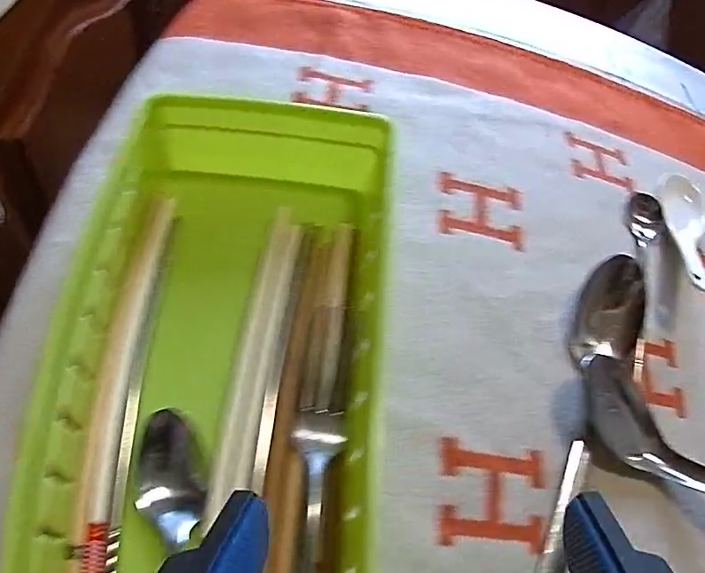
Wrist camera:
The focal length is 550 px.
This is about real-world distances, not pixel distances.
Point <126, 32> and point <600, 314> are fifty-one centimetres apart.
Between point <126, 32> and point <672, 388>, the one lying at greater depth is point <126, 32>.
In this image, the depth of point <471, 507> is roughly twenty centimetres.
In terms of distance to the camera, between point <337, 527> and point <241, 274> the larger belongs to point <241, 274>.
